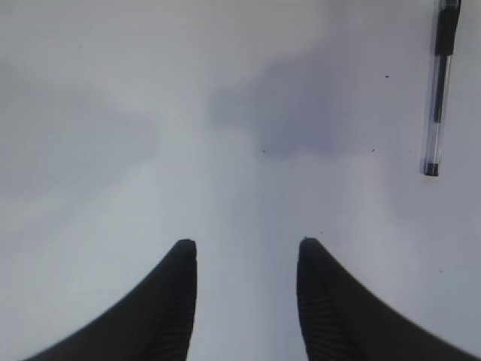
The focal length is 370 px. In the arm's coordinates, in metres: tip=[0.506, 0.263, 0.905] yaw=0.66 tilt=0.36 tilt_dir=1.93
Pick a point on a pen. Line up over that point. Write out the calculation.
Pen: at (441, 71)
Where the gripper would land: (223, 211)
Error right in the image ≈ 0.152 m
Error up in the image ≈ 0.097 m
Image right, in the arm's axes = (cos(yaw), sin(yaw)) = (cos(0.66), sin(0.66)) = (0.790, 0.613)
Image up, in the arm's axes = (-sin(yaw), cos(yaw)) = (-0.613, 0.790)
Move = error right × image right + error up × image up = 0.152 × (0.790, 0.613) + 0.097 × (-0.613, 0.790) = (0.061, 0.170) m
Target = tip + move = (0.506, 0.263) + (0.061, 0.170) = (0.567, 0.433) m
Length of the move = √(0.061² + 0.170²) = 0.181 m
Lined up before the move (within 0.02 m)? 0.181 ≥ 0.02, so no
